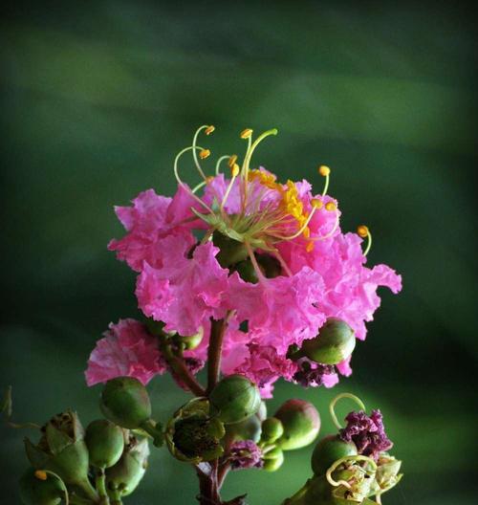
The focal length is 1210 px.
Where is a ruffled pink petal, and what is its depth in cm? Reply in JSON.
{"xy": [184, 288], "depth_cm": 16.3}
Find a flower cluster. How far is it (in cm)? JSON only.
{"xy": [242, 272], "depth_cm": 16.8}
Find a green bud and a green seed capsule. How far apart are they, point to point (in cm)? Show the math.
Green bud: pixel (62, 450), depth ~ 16.4 cm
Green seed capsule: pixel (129, 468), depth ~ 17.3 cm
Offset across the image ~ 0.9 cm
Depth offset = 17.3 - 16.4 = 0.9 cm
Distance = sqrt(offset across the image**2 + depth offset**2) = sqrt(0.9**2 + 0.9**2) = 1.3 cm
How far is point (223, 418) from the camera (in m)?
0.159
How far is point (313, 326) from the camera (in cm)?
16.1
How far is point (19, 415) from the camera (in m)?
0.229
